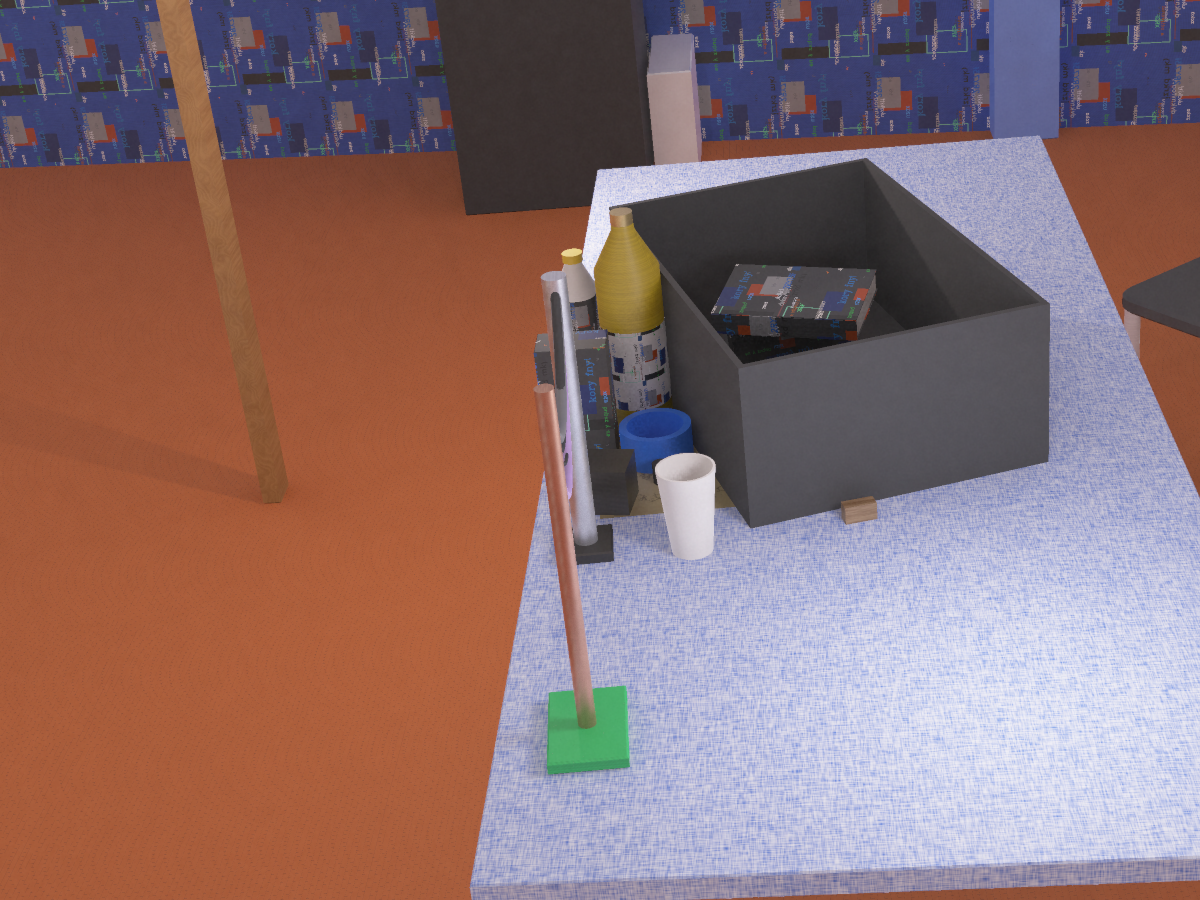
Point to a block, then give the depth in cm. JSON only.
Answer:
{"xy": [859, 510], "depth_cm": 231.8}

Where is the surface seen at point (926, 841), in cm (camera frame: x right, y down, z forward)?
(31.0, 37.1, 179.5)

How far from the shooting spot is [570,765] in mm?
1938

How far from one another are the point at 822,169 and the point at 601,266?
0.49 meters

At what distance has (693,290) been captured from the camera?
2.84 meters

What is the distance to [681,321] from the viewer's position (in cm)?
246.6

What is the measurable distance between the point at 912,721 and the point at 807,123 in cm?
386.7

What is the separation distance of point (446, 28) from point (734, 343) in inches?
105.14

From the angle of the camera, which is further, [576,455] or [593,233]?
[593,233]

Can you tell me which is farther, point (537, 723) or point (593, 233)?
point (593, 233)

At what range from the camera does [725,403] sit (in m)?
2.33

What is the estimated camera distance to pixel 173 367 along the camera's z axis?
181.93 inches

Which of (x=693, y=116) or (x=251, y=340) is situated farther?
(x=693, y=116)

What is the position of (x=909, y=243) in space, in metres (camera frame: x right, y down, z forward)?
(0.442, -0.295, 2.703)

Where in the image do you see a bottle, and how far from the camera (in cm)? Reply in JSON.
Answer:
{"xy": [633, 318], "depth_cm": 250.2}

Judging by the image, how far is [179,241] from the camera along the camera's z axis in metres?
5.40

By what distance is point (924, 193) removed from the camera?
10.755ft

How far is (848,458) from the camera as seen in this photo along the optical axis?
233.0cm

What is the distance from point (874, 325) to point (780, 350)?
0.653ft
